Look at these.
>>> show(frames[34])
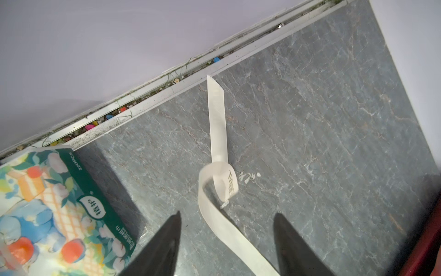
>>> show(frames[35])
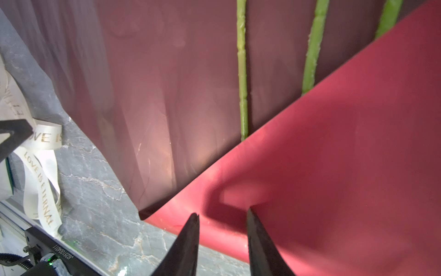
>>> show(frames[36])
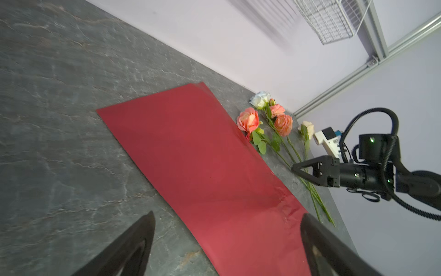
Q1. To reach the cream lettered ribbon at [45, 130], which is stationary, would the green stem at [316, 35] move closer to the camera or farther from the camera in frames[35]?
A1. farther

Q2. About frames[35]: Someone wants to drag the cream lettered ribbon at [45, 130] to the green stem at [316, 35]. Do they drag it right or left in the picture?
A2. right

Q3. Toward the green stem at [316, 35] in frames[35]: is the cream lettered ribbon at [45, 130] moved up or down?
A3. up

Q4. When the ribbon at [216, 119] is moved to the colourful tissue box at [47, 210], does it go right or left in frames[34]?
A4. left

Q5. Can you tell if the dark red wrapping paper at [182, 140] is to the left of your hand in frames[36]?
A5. yes

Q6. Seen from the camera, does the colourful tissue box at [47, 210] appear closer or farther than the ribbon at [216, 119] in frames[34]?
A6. closer

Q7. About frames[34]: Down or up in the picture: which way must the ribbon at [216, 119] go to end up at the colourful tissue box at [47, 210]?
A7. down

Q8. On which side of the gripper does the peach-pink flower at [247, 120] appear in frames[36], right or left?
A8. right

